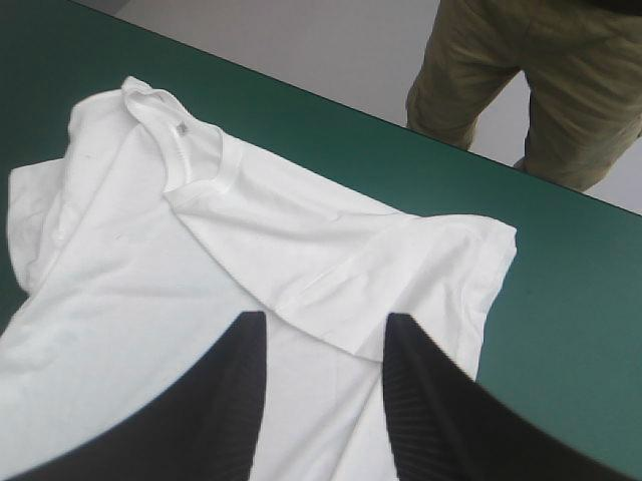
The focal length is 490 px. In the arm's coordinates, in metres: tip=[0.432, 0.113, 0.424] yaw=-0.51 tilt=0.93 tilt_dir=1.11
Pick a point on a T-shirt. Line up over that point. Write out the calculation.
T-shirt: pixel (201, 260)
Spot straight below the gripper: (342, 479)
Error right in the picture ~ -0.145 m
Error up in the picture ~ 0.202 m
Picture right, in the arm's axes = (cos(yaw), sin(yaw)) = (cos(-0.51), sin(-0.51)) = (0.873, -0.488)
Picture up, in the arm's axes = (-sin(yaw), cos(yaw)) = (0.488, 0.873)
Move = error right * picture right + error up * picture up = -0.145 * (0.873, -0.488) + 0.202 * (0.488, 0.873) = (-0.028, 0.247) m
Goal = tip + move = (0.432, 0.113) + (-0.028, 0.247) = (0.404, 0.360) m
Length of the move = sqrt((-0.028)**2 + 0.247**2) = 0.249 m
Lined up to begin with (within 0.02 m)? 0.249 >= 0.02, so no
